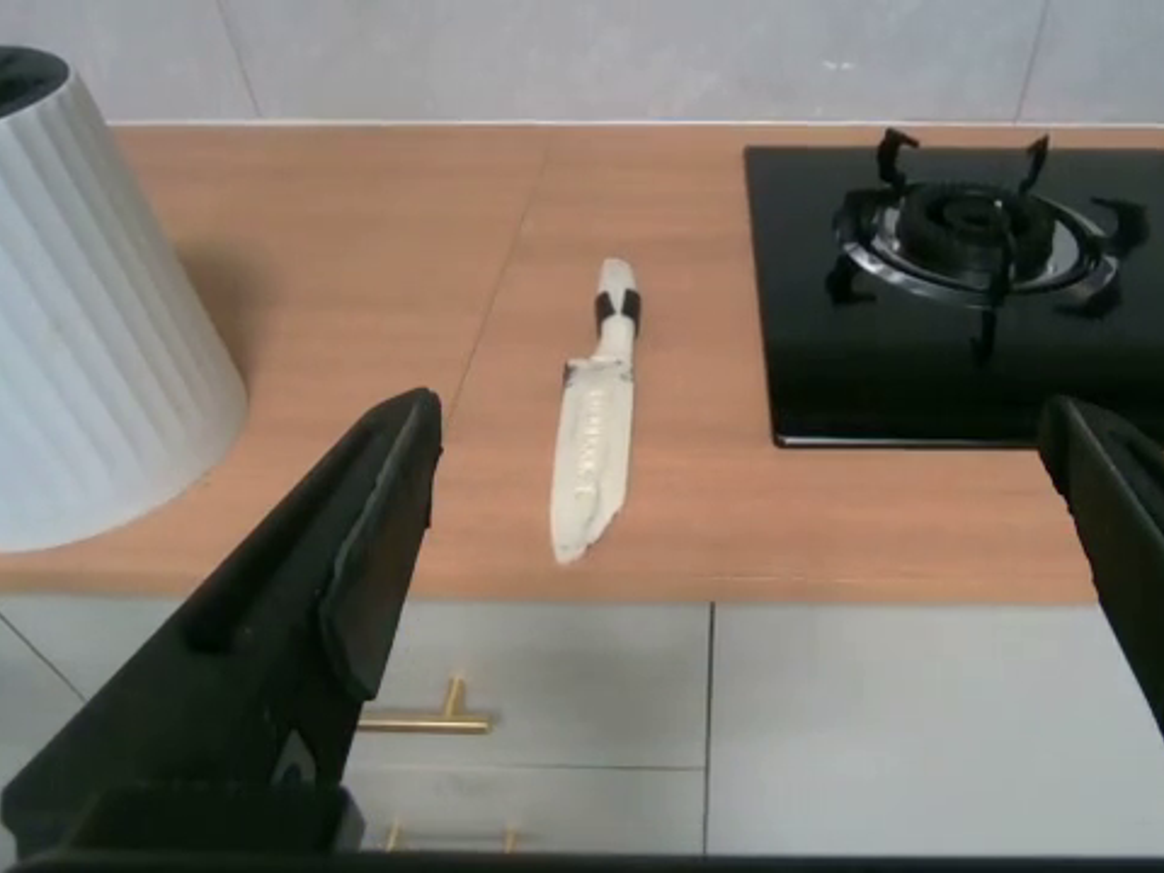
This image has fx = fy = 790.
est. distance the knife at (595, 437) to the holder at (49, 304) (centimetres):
25.5
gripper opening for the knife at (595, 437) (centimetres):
4.0
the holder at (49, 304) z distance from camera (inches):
13.7
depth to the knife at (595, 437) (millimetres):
435
